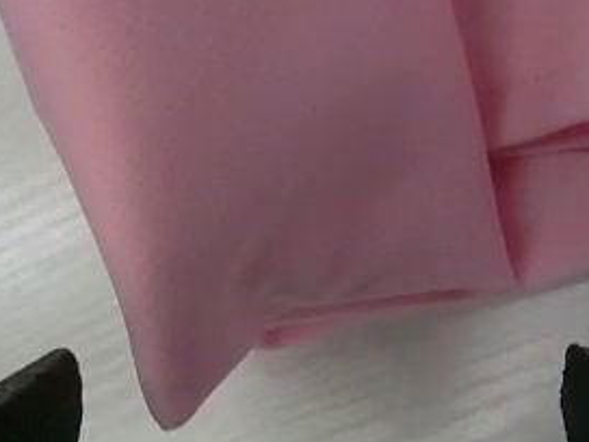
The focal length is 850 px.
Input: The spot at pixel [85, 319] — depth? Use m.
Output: 0.216 meters
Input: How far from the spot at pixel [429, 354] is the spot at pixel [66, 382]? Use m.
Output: 0.073 meters
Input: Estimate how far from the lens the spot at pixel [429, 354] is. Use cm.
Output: 17.3 centimeters
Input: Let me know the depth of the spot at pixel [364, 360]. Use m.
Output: 0.180 meters
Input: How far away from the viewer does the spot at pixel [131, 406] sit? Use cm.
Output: 21.1 centimeters
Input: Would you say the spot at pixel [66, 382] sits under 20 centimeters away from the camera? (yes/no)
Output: Yes
